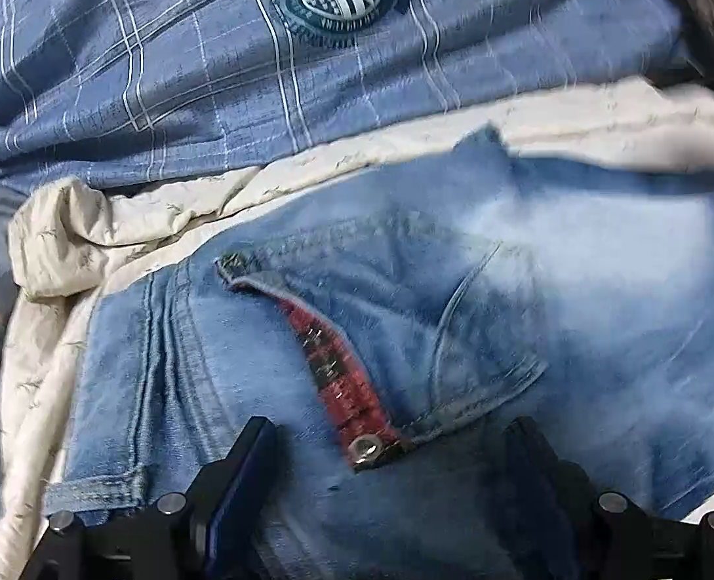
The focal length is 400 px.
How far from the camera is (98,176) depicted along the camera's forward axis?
352mm

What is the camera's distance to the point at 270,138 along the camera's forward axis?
0.385 meters

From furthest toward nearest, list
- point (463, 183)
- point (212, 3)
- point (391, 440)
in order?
point (212, 3) > point (463, 183) > point (391, 440)

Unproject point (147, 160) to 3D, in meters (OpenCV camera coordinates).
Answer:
(-0.223, -0.139, 0.369)

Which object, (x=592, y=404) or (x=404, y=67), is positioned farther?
(x=404, y=67)

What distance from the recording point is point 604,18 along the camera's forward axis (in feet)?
1.215

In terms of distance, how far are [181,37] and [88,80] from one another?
4.94 inches

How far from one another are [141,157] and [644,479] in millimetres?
470

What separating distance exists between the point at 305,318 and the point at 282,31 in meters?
0.331

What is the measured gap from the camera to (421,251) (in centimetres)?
18.7

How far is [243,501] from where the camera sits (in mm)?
84

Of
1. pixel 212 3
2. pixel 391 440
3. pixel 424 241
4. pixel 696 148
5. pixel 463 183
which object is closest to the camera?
pixel 391 440

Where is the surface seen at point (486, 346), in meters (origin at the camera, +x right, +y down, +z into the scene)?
(0.049, 0.021, 0.147)

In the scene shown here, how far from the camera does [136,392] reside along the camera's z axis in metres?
0.139

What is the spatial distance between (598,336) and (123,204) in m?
0.420

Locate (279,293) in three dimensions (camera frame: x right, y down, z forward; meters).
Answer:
(-0.033, 0.001, 0.169)

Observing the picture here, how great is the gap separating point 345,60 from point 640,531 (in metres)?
0.436

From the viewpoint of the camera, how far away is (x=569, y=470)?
0.260 ft

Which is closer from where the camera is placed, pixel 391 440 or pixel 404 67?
pixel 391 440

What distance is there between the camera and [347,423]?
0.407ft

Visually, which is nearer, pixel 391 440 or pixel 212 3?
pixel 391 440

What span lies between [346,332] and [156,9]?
1.487 feet

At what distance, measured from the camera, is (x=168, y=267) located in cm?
20.2
